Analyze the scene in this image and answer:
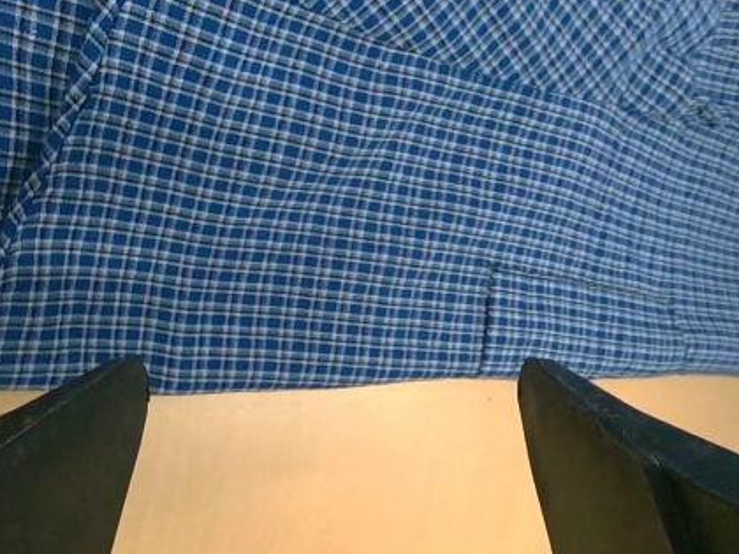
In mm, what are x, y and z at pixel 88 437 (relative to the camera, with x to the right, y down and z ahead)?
(-48, 28, 117)

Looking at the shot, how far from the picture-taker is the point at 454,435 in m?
0.294

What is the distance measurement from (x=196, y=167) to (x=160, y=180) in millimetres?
11

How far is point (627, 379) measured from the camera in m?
0.343

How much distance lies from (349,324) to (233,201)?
0.198 ft

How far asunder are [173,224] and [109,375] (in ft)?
0.296

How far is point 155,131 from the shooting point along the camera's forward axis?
7.79 inches

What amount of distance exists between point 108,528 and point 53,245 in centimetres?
9.2

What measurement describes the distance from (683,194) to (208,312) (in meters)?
0.225

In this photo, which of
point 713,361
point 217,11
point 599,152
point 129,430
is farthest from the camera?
point 713,361

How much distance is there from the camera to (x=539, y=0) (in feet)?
0.799

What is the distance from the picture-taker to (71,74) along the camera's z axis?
7.36 inches

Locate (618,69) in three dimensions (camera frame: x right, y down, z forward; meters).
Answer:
(0.097, -0.081, 0.272)

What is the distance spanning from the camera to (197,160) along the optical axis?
0.209 metres

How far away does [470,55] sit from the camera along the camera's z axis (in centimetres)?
23.8

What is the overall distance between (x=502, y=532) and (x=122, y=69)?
258 millimetres

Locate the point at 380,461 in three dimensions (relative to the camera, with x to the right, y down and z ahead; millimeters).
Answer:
(5, 75, 277)

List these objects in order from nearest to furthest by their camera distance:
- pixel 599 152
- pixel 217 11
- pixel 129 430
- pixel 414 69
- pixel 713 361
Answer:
1. pixel 129 430
2. pixel 217 11
3. pixel 414 69
4. pixel 599 152
5. pixel 713 361

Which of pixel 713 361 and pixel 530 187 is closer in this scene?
pixel 530 187

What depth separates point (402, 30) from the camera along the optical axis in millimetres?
223

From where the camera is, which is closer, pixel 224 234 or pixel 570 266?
pixel 224 234

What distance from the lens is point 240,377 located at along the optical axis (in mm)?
229

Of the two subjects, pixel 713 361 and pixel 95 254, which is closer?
pixel 95 254
